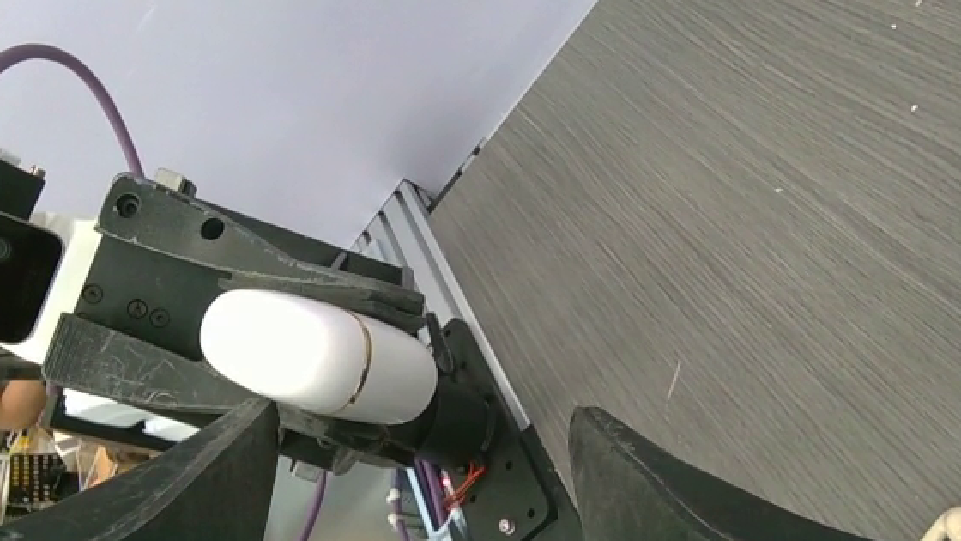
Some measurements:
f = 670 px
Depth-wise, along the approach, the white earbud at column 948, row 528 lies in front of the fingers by 34 millimetres.
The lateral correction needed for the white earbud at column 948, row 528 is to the right.
